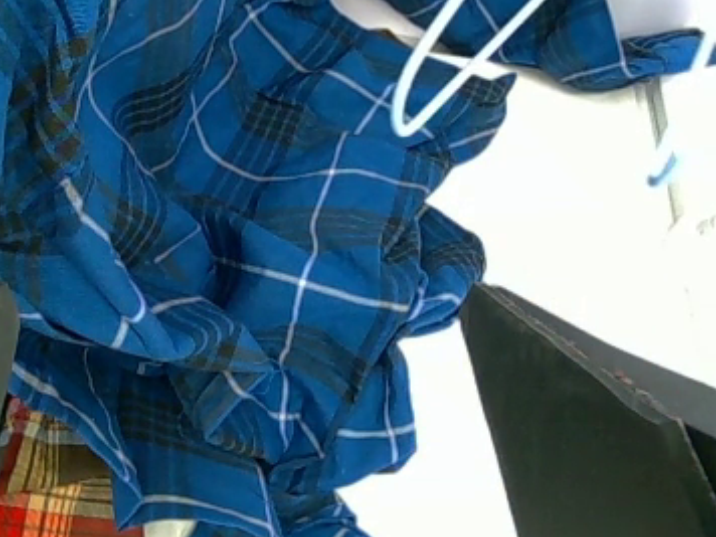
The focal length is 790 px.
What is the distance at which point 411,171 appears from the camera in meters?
0.517

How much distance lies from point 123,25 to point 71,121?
0.362 feet

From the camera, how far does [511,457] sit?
135 millimetres

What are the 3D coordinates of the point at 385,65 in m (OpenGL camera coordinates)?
(0.019, 0.152, -0.584)

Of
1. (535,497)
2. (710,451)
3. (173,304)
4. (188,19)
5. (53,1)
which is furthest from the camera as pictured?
(188,19)

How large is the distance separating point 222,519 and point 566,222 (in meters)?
0.353

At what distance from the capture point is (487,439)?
1.682 feet

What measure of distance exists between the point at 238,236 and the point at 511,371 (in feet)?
1.126

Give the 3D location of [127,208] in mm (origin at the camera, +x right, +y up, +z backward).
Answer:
(-109, 28, -359)

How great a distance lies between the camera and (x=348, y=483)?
0.458 meters

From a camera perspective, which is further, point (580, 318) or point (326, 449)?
point (580, 318)

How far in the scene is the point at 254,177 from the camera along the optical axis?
1.731ft

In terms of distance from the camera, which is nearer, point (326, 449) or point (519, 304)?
point (519, 304)

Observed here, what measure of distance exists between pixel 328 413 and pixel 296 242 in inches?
3.97

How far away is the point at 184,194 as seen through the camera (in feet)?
1.604

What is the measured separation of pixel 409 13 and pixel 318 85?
164mm

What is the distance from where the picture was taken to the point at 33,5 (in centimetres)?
21.9

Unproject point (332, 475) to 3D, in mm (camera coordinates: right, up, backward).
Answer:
(-16, -117, -457)

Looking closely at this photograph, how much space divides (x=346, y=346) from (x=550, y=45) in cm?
33.2

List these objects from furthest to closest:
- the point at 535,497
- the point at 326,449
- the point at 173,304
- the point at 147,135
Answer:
the point at 326,449 → the point at 147,135 → the point at 173,304 → the point at 535,497

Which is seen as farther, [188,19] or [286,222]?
[286,222]

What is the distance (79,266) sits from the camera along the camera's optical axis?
0.266 m

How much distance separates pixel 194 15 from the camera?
0.370m
